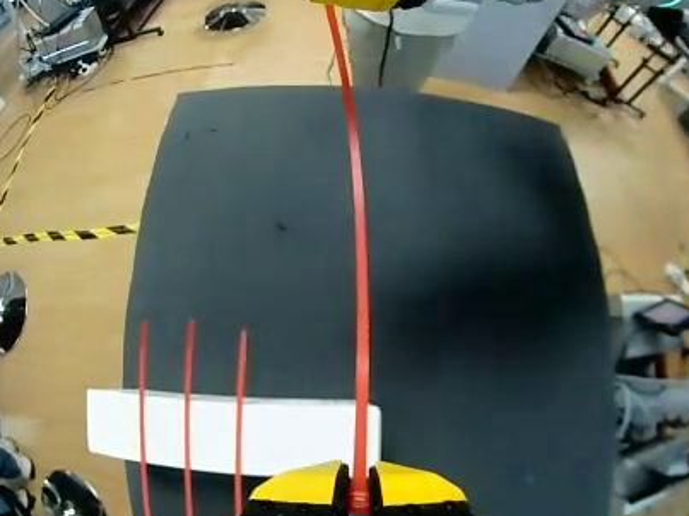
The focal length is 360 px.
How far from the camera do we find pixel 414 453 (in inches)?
14.55

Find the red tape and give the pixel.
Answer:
(358,263)

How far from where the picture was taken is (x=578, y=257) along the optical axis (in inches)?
18.83

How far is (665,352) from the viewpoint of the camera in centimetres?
93.4

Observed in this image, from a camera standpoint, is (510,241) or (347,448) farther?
(510,241)

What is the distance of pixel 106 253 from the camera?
1219 millimetres

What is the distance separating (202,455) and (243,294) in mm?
201

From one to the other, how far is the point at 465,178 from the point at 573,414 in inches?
14.75

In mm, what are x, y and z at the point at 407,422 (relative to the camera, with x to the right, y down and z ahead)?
(72, 189, 382)

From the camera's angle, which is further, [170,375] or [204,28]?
[204,28]

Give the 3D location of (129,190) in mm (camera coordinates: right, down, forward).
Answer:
(-903, -312, 1319)

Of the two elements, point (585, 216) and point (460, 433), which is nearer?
point (460, 433)

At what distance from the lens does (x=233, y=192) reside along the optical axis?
464mm

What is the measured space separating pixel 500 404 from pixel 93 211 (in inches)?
62.97

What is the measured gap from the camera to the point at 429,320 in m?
0.426

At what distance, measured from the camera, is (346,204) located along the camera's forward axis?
47.0 cm

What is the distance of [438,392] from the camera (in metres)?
0.397

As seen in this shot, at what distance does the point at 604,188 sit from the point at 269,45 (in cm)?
191.5
